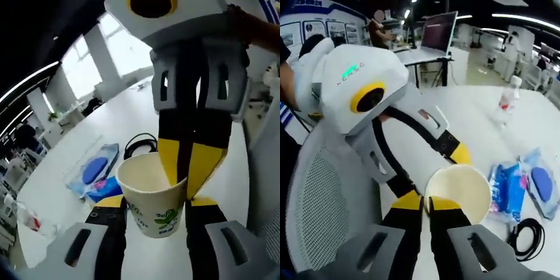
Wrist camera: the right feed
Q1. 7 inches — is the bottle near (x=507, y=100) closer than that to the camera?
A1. No

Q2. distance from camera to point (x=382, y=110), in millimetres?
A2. 108 millimetres

